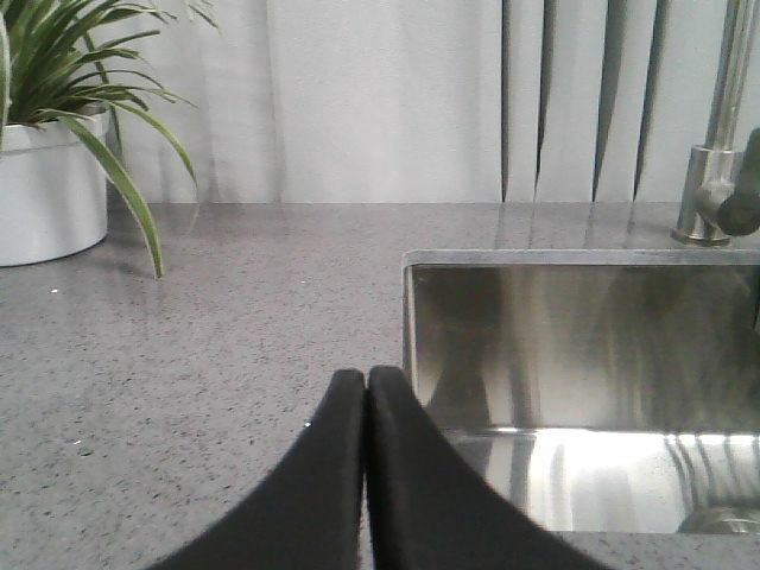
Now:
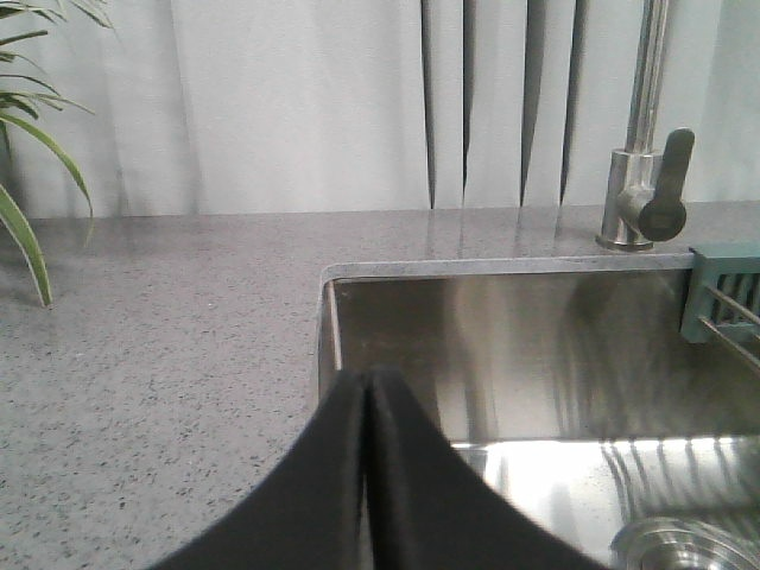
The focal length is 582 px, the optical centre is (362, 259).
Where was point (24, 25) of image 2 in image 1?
[139, 25]
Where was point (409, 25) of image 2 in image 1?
[489, 25]
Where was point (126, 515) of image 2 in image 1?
[257, 449]
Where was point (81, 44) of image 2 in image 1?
[184, 43]
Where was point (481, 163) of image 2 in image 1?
[555, 159]
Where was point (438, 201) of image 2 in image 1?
[511, 195]
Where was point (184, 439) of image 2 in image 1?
[297, 393]
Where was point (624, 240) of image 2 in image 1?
[700, 235]
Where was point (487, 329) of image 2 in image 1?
[559, 318]
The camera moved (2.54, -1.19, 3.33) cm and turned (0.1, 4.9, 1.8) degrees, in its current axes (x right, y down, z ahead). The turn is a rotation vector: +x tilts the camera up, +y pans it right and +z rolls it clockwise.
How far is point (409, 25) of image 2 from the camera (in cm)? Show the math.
In image 1: (489, 25)
Lens distortion: small
Corrected for the turn = (489, 25) rotated by (-0.1, -4.9, -1.8) degrees = (430, 26)
Parallax in x = 430 − 409 = 21 px
Pixels from centre = 430 − 362 = 68 px
Depth = (focal length × move right − pixels from centre × move ahead) / parallax = (582 × 2.54 − 68 × 3.33) / 21 = (1478.28 − 226.44) / 21 = 1251.84 / 21 = 59.6 cm
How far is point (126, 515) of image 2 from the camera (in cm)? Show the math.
In image 1: (257, 449)
Lens distortion: small
Corrected for the turn = (257, 449) rotated by (-0.1, -4.9, -1.8) degrees = (211, 458)
Parallax in x = 211 − 126 = 85 px
Pixels from centre = 211 − 362 = -151 px
Depth = (focal length × move right − pixels from centre × move ahead) / parallax = (582 × 2.54 − (-151) × 3.33) / 85 = (1478.28 − (-502.83)) / 85 = 1981.11 / 85 = 23.3 cm
